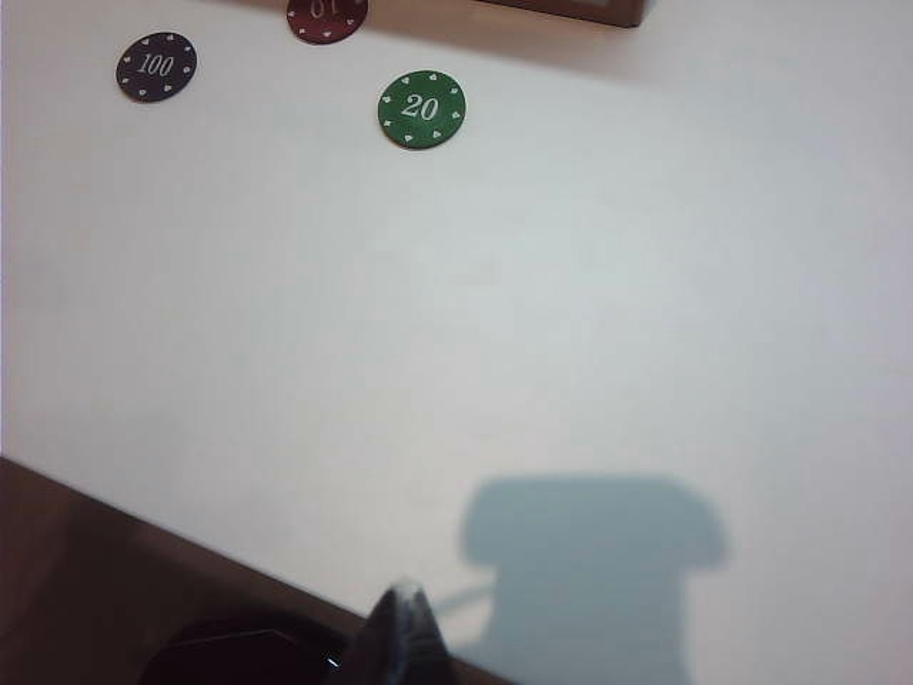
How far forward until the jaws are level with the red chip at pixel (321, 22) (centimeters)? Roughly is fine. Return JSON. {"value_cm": 27}
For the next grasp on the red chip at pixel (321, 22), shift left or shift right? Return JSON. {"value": "left"}
